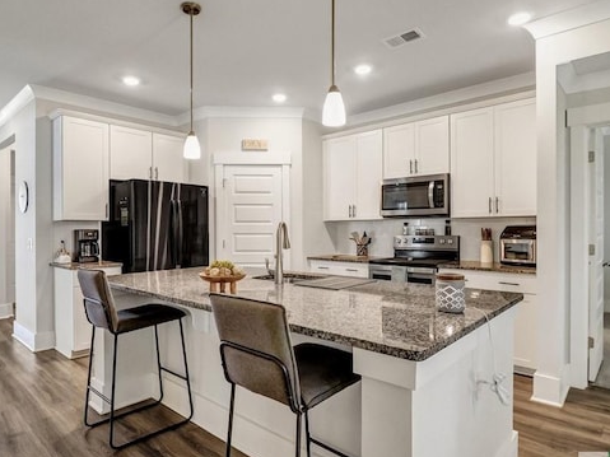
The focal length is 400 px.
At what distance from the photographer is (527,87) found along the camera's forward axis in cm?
367

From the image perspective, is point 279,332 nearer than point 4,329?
Yes

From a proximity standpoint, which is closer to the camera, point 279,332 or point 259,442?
point 279,332

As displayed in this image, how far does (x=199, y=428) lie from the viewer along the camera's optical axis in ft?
7.79

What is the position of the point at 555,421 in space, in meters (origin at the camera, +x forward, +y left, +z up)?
(2.49, -1.57, -1.21)

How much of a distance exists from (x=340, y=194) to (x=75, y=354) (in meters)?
3.25

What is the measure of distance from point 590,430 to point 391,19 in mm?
2880

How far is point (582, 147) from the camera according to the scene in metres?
2.97

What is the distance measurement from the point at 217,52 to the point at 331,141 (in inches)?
78.8

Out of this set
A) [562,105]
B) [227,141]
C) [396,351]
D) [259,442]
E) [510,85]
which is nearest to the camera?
[396,351]

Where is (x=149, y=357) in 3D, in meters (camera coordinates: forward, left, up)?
(2.75, 1.08, -0.89)

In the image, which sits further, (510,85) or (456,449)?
(510,85)

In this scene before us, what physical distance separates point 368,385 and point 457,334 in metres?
0.33

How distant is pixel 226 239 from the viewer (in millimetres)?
4608

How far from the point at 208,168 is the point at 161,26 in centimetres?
200

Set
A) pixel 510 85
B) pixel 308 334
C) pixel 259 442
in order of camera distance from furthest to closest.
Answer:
pixel 510 85
pixel 259 442
pixel 308 334

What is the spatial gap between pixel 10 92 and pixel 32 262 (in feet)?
5.82

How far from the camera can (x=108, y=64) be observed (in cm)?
343

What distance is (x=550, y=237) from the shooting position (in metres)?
2.75

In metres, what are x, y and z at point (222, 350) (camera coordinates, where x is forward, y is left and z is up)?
(1.48, 0.31, -0.46)

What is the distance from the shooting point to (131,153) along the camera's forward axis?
436 centimetres

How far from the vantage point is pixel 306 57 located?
3.37 m

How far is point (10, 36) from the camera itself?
2.91 meters
